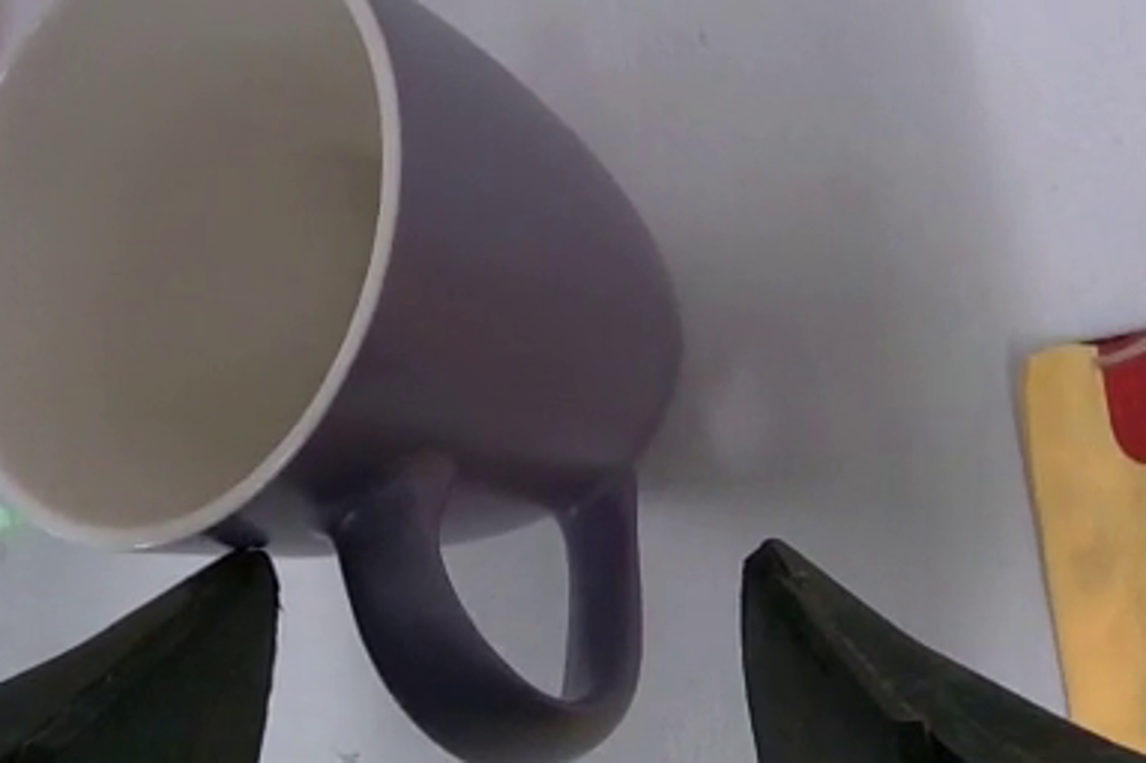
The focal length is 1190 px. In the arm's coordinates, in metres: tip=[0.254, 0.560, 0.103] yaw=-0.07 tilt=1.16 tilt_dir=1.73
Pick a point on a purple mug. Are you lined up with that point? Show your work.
Purple mug: pixel (291, 285)
Going straight down, the gripper lands at: (505, 568)
Offset right in the picture ≈ -0.046 m
Offset up in the picture ≈ 0.049 m
Picture right, in the arm's axes = (cos(yaw), sin(yaw)) = (cos(-0.07), sin(-0.07)) = (0.998, -0.070)
Picture up, in the arm's axes = (-sin(yaw), cos(yaw)) = (0.070, 0.998)
Move = offset right × picture right + offset up × picture up = -0.046 × (0.998, -0.070) + 0.049 × (0.070, 0.998) = (-0.042, 0.052) m
New position = tip + move = (0.254, 0.560) + (-0.042, 0.052) = (0.212, 0.612) m
Distance to move = √((-0.042)² + 0.052²) = 0.067 m
Lined up (within 0.02 m)? 0.067 ≥ 0.02, so no
